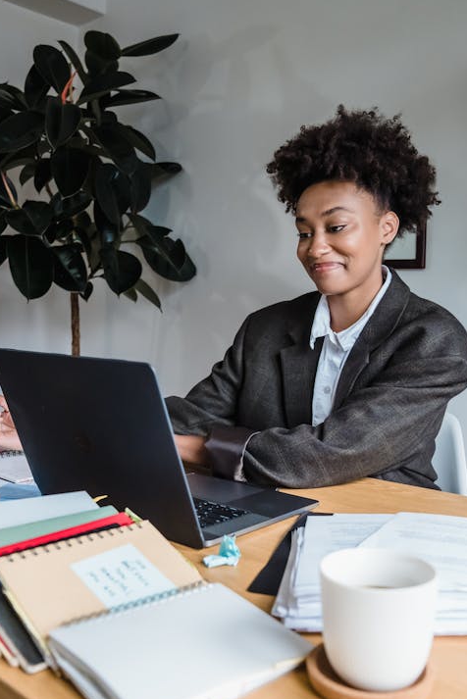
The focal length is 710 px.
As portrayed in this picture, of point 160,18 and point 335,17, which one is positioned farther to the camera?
point 160,18

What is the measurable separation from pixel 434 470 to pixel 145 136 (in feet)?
6.97

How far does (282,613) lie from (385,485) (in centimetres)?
57

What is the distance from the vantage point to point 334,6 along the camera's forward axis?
2543mm

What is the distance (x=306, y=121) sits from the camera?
8.65ft

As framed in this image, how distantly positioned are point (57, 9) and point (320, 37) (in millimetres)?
1538

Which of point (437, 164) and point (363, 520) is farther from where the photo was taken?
point (437, 164)

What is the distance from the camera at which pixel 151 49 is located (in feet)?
8.95

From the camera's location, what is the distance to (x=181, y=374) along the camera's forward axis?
319 centimetres

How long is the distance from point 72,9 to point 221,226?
144 cm

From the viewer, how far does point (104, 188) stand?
265 centimetres

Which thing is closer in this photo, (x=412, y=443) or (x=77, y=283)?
(x=412, y=443)

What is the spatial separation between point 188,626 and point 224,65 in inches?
108

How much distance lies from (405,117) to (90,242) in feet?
4.37

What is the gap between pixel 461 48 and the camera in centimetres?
221

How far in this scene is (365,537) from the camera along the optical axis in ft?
2.69

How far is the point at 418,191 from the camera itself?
167 centimetres

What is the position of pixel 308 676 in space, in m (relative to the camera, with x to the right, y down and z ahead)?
(0.06, 0.26, 0.57)

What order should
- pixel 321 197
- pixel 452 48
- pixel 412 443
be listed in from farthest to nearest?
1. pixel 452 48
2. pixel 321 197
3. pixel 412 443

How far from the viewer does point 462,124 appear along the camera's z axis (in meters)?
2.21

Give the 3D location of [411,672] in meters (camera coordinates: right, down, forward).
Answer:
(0.13, 0.24, 0.53)

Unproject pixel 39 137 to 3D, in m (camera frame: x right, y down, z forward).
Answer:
(-0.71, -0.78, 2.58)

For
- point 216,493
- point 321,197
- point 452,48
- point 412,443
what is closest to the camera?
point 216,493
